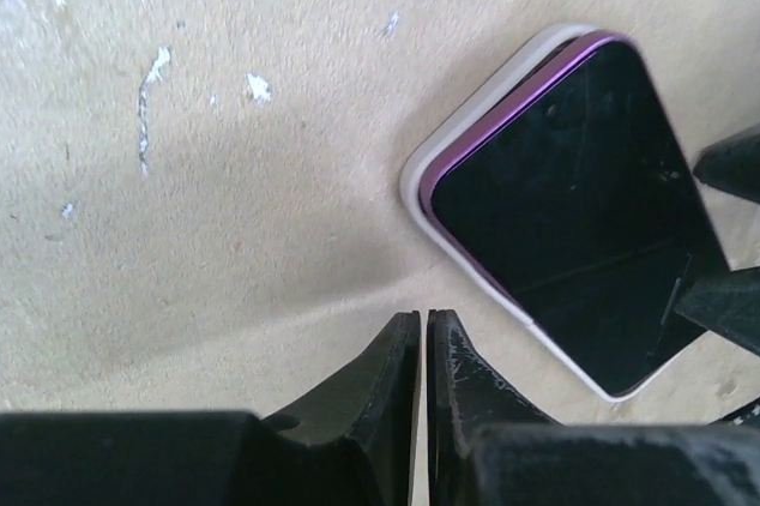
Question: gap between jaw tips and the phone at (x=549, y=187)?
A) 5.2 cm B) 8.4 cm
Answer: A) 5.2 cm

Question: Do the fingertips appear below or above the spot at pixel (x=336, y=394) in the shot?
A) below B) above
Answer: B) above

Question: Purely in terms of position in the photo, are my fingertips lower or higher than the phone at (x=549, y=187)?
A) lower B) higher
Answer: A) lower

